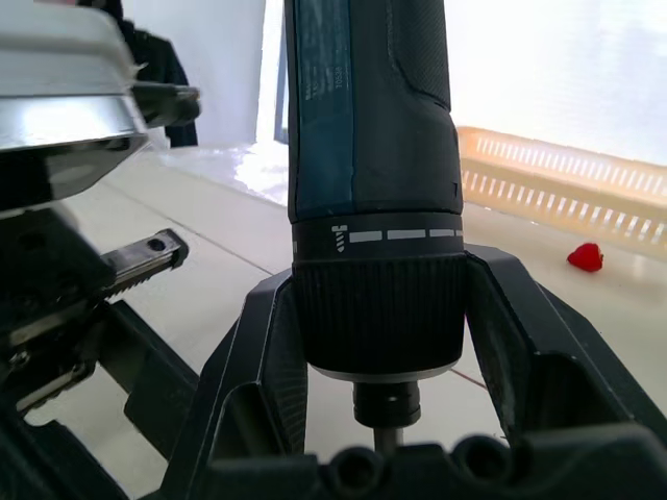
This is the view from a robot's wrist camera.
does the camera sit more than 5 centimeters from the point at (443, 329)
Yes.

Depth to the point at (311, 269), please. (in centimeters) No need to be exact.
8 centimeters.

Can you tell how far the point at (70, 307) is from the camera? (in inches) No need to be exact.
4 inches.

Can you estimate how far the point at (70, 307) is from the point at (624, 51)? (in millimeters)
779 millimeters.

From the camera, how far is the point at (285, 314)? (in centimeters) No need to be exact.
8 centimeters.

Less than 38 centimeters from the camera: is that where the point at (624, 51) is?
No.

